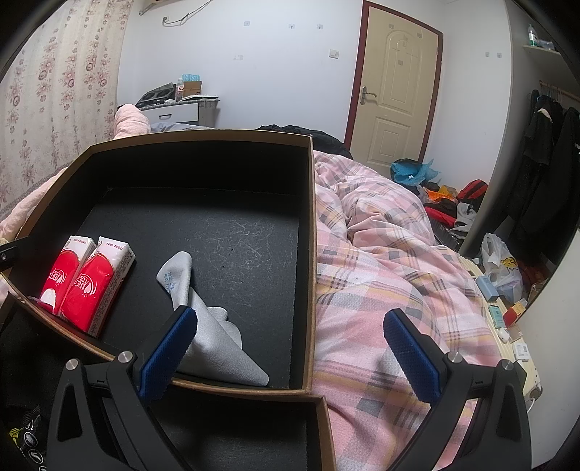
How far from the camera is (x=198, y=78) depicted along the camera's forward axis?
1.682 metres

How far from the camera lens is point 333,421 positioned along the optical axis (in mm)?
106

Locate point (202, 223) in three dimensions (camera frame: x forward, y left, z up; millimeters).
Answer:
(254, 105, 30)

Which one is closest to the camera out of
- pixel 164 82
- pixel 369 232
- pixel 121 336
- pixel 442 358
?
pixel 442 358

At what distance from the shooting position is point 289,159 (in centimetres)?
25.7

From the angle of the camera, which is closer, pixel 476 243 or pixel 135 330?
pixel 135 330

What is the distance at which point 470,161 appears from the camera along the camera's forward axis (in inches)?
56.04

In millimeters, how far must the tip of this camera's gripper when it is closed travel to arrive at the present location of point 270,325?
62

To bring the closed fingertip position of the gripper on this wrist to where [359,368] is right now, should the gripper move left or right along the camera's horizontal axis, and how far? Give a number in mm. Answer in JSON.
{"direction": "right", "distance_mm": 45}

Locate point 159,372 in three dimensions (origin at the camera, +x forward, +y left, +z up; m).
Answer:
(0.066, 0.050, -0.048)

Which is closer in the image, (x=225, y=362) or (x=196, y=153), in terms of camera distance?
(x=225, y=362)

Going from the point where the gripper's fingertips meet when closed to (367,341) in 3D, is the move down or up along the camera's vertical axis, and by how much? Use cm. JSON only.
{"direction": "down", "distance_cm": 3.0}

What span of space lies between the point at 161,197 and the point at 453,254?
1.397ft

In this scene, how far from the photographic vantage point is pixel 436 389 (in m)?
0.056

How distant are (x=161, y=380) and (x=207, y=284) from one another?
0.462 ft

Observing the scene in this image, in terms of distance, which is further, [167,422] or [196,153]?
[196,153]

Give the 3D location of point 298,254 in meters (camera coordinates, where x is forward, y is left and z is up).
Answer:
(0.223, -0.008, -0.007)

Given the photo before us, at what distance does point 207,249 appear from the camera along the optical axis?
22.9cm

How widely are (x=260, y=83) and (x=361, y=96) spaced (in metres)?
1.069

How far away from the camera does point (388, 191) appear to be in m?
0.481

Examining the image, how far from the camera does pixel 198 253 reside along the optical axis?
0.225m

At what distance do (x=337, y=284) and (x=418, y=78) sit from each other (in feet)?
9.203

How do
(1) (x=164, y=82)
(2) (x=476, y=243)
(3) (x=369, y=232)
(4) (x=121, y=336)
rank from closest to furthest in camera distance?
(4) (x=121, y=336) → (3) (x=369, y=232) → (2) (x=476, y=243) → (1) (x=164, y=82)

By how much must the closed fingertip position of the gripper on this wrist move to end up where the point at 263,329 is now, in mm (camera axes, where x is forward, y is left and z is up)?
(50, 23, -32)

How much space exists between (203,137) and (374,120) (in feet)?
7.966

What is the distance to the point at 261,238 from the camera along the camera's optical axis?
0.800 feet

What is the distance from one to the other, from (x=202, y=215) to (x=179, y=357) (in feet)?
0.677
